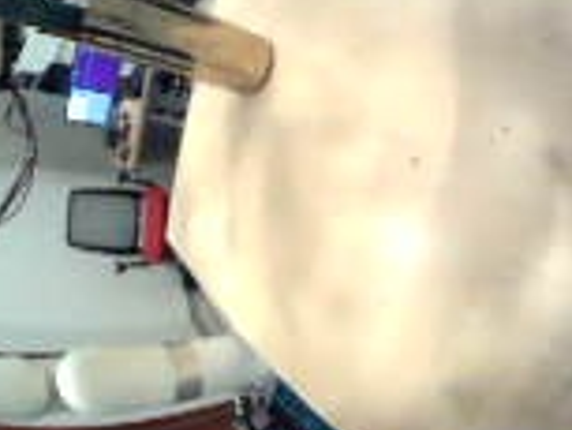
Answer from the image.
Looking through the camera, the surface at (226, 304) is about 47.6 cm away.
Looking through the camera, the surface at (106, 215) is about 170.9 cm away.
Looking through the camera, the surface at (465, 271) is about 19.5 cm away.
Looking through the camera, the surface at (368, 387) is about 25.4 cm away.
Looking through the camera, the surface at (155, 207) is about 164.8 cm away.
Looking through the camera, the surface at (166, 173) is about 237.0 cm away.
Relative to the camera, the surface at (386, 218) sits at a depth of 25.0 cm.
